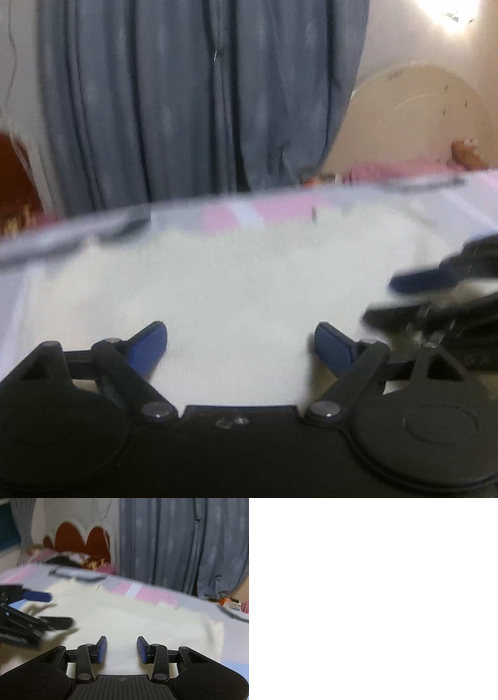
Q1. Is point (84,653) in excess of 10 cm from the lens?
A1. no

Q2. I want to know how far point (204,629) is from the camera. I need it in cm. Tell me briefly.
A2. The depth at point (204,629) is 18.7 cm.

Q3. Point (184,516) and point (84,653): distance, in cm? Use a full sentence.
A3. A straight line from point (184,516) to point (84,653) would be 117.4 cm long.

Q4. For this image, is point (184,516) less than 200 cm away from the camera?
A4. yes

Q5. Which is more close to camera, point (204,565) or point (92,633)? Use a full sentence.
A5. Measured from the camera, the closer of point (204,565) and point (92,633) is point (92,633).

